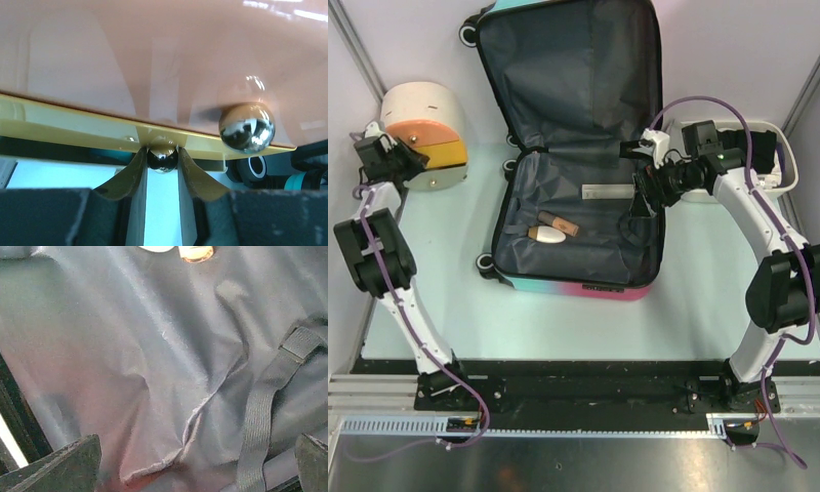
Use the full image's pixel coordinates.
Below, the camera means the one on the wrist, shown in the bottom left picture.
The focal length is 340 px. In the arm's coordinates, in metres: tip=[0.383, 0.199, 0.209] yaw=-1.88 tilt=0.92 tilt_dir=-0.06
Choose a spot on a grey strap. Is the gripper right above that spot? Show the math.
Grey strap: at (261, 418)
Spot straight below the gripper: (250, 420)
Offset right in the image ≈ 0.010 m
Offset up in the image ≈ 0.002 m
Image right, in the arm's axes = (cos(yaw), sin(yaw)) = (cos(-1.88), sin(-1.88)) = (-0.304, -0.953)
Image up, in the arm's axes = (-sin(yaw), cos(yaw)) = (0.953, -0.304)
Move = offset right × image right + offset up × image up = 0.010 × (-0.304, -0.953) + 0.002 × (0.953, -0.304) = (-0.001, -0.010) m
Goal = tip + move = (0.383, 0.199) + (-0.001, -0.010) = (0.382, 0.189) m
Length of the move = √((-0.001)² + (-0.010)²) = 0.010 m
Lined up (within 0.02 m)? 0.010 < 0.02, so yes
